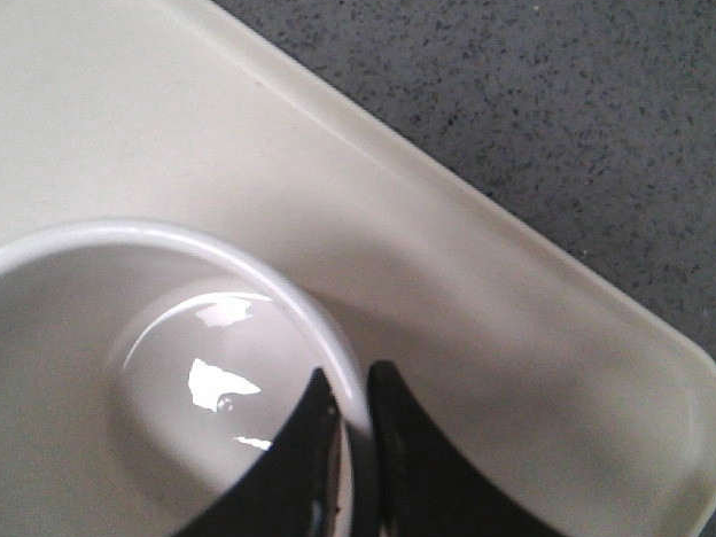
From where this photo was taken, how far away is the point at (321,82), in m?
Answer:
Close to 0.186 m.
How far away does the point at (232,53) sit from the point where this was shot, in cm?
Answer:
Roughly 19.4 cm from the viewpoint.
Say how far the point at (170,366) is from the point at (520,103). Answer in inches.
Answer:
They're about 5.8 in apart.
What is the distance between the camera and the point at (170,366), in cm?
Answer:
About 15.4 cm.
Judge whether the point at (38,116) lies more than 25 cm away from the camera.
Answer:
No.
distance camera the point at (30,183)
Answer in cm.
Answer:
Around 18.9 cm.
